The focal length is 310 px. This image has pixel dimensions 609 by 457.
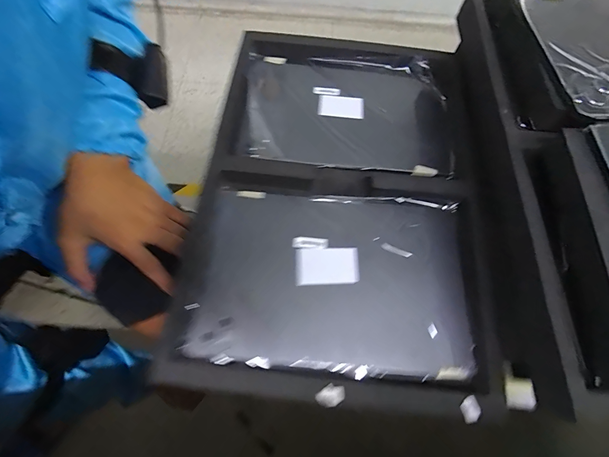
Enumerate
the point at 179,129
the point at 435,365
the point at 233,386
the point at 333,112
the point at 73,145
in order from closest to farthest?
1. the point at 233,386
2. the point at 435,365
3. the point at 73,145
4. the point at 333,112
5. the point at 179,129

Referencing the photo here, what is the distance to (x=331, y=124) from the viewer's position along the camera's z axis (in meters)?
0.379

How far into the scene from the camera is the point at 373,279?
303mm

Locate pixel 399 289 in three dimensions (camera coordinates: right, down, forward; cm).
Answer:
(9.3, 6.0, 30.0)

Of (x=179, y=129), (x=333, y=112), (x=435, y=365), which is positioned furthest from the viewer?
(x=179, y=129)

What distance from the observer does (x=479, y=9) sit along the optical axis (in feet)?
1.103

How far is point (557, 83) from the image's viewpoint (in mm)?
260

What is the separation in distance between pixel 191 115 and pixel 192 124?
0.126 feet

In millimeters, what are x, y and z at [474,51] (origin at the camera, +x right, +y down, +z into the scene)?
(189, -196, 340)

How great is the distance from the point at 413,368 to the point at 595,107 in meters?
0.259

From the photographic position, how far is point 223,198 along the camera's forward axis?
0.328 m

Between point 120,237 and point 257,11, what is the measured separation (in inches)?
55.87

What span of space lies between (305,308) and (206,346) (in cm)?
9.4

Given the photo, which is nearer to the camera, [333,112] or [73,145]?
[73,145]

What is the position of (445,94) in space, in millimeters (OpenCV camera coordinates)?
(181, -171, 393)

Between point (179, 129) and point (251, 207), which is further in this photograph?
point (179, 129)

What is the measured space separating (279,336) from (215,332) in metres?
0.057

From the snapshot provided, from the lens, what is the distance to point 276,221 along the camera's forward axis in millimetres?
325

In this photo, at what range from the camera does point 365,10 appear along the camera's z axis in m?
1.317

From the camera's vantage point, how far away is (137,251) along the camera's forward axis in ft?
1.081

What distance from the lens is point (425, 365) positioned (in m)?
0.272

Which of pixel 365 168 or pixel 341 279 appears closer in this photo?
pixel 341 279

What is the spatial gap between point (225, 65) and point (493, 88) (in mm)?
1295
